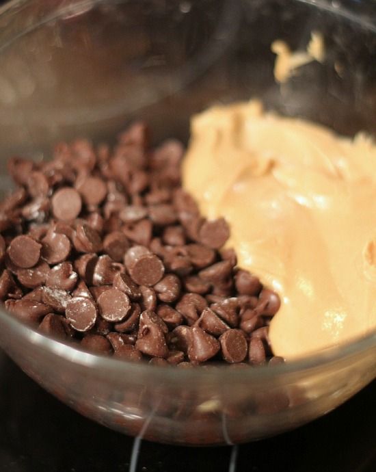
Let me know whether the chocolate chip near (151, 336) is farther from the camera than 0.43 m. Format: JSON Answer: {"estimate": false}
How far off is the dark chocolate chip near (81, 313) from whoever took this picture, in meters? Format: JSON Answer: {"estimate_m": 0.246}
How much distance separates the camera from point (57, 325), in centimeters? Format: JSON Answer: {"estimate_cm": 24.2}
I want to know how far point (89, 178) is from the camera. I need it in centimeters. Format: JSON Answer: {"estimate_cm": 29.7}
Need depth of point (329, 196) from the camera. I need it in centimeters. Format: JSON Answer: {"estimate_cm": 28.4}
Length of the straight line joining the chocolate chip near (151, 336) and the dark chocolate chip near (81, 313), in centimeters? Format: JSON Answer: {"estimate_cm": 2.2}
